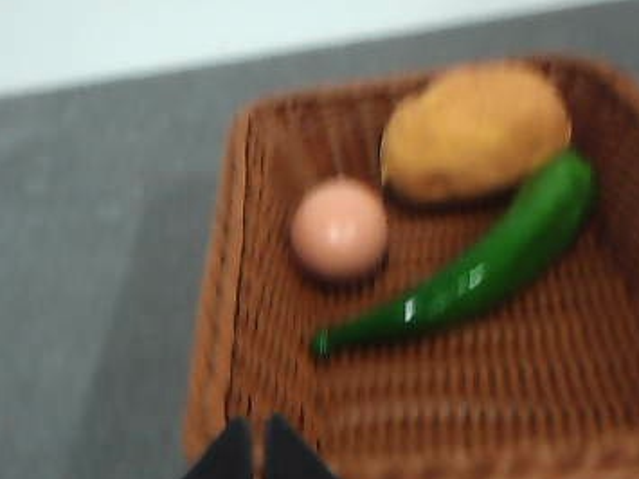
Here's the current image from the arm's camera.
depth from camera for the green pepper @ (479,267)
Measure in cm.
33.0

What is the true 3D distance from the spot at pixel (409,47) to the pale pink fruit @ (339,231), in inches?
14.8

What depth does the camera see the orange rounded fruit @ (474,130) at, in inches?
14.9

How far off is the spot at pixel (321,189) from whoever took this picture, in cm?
36.6

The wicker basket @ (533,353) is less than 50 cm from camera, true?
yes

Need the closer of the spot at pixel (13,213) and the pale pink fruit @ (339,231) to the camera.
pale pink fruit @ (339,231)

